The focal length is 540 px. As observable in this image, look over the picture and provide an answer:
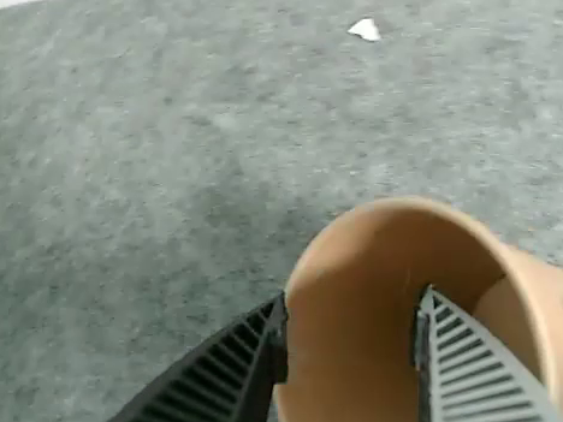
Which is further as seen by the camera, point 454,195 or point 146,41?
point 146,41

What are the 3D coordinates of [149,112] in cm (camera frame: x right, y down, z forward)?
(-5.5, -4.2, 23.6)

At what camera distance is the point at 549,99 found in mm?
213

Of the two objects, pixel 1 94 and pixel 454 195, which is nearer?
pixel 454 195

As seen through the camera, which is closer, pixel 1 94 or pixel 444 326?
pixel 444 326

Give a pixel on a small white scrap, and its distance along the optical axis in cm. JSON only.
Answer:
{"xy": [363, 29], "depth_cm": 23.2}

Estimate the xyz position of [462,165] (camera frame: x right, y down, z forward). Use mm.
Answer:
(71, -18, 210)

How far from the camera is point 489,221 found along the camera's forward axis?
0.202 meters

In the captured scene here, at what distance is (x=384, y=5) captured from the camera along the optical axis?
234 millimetres

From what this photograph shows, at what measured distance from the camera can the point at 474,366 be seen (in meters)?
0.098

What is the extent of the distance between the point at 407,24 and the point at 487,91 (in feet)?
0.147

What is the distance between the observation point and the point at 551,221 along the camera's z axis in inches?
7.85

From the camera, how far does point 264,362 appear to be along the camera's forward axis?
115mm

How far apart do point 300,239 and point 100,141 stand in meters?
0.095

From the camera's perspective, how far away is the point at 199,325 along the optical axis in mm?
205

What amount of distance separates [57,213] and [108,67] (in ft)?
0.222

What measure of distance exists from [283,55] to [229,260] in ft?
0.298

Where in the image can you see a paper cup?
[545,326]

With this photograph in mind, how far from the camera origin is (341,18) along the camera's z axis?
0.774 feet
